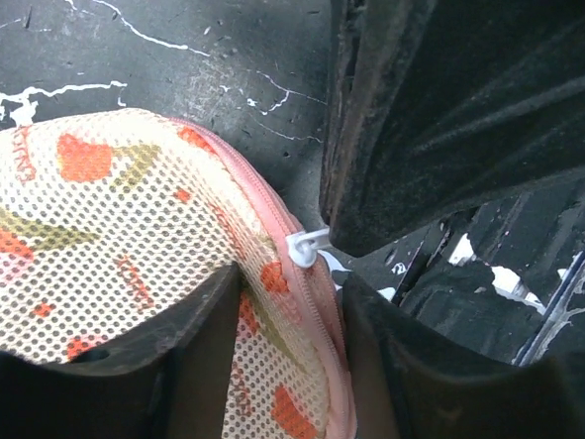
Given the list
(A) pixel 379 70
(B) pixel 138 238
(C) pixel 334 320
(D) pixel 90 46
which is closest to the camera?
(A) pixel 379 70

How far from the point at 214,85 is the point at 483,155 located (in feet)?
0.452

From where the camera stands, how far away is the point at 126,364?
0.065m

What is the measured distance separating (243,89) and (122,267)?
0.311 ft

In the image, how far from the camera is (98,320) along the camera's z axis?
0.152 m

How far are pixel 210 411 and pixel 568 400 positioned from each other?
82 mm

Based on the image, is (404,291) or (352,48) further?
(404,291)

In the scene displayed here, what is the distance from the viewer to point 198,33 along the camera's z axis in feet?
0.618

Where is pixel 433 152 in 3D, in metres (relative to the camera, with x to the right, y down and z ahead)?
(0.027, -0.013, 0.082)

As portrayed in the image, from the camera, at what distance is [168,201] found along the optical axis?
137 mm

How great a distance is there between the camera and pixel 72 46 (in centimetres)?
18.6

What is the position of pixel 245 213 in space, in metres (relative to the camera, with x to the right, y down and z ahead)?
(-0.013, -0.002, 0.122)

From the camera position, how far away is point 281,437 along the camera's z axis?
0.152 metres

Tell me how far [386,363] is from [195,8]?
6.90 inches

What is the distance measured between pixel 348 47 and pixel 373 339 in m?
0.057

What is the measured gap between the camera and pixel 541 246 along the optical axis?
0.215 meters

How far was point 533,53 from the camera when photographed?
0.222 ft

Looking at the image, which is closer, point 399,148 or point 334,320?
point 399,148

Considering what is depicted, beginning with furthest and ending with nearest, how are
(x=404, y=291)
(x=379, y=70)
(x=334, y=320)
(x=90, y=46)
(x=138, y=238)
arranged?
(x=404, y=291), (x=90, y=46), (x=138, y=238), (x=334, y=320), (x=379, y=70)

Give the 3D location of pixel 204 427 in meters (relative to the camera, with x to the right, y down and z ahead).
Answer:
(-0.019, 0.044, 0.090)

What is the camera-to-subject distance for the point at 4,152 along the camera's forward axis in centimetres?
13.9

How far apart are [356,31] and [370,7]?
14mm

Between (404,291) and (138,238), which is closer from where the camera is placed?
(138,238)
